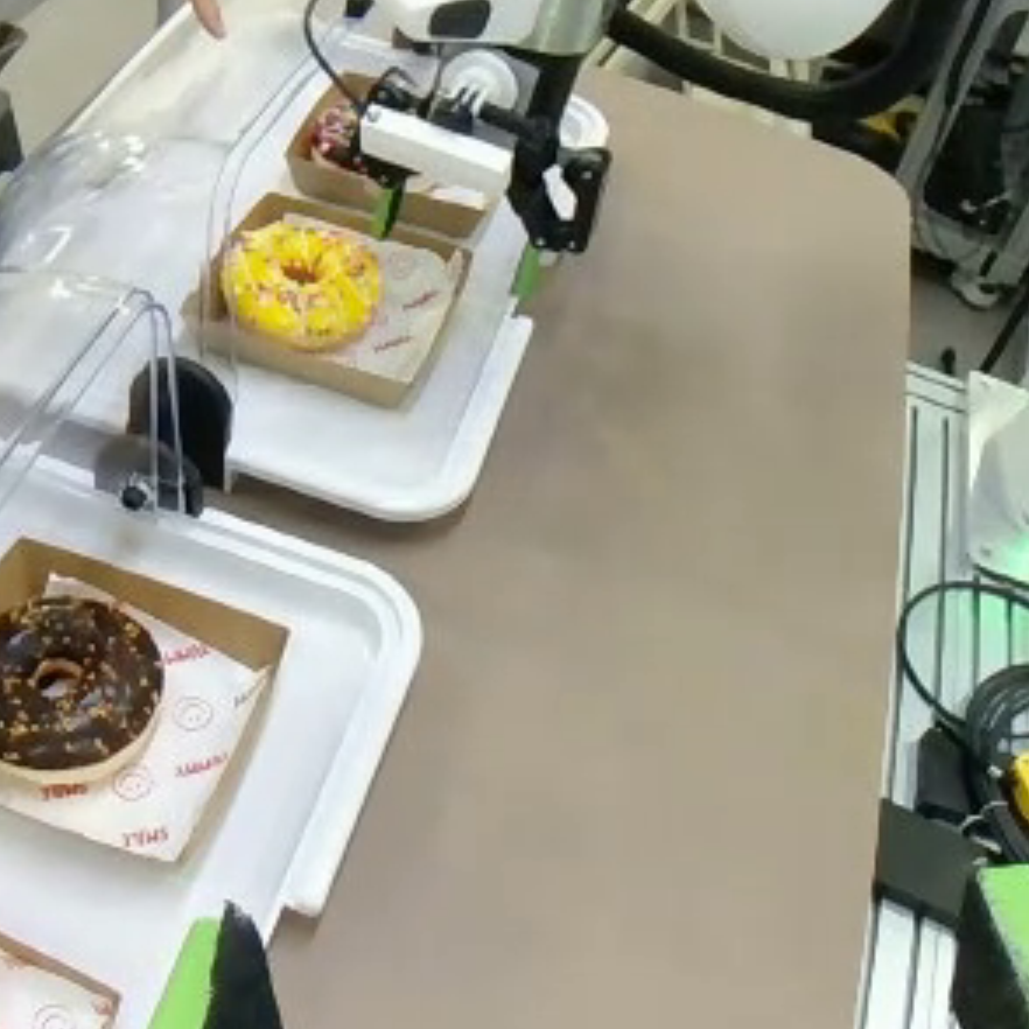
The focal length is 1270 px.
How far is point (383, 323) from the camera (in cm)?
75.8
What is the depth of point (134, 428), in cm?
58.9
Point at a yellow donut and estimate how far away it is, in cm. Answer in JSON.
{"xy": [299, 281], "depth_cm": 73.2}
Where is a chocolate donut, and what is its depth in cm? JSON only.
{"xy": [57, 684], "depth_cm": 53.7}
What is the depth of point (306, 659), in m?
0.60
